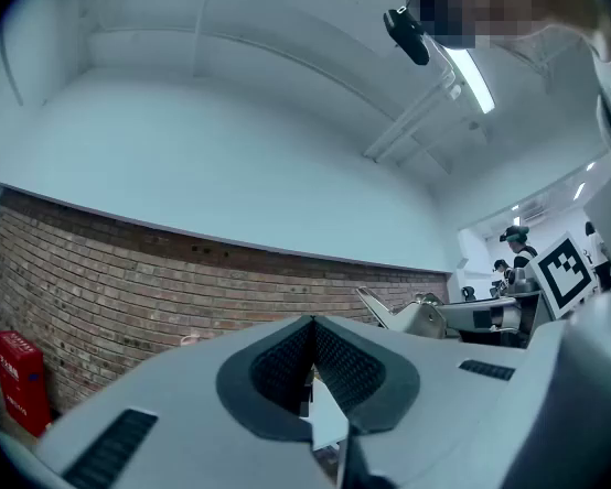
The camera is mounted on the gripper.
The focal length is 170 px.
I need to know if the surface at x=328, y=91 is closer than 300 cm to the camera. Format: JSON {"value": true}
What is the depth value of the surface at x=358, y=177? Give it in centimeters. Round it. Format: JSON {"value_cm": 165}
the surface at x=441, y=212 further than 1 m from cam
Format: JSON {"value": true}
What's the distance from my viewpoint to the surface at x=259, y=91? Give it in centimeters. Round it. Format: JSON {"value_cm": 142}
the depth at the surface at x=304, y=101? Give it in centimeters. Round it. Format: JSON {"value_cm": 157}
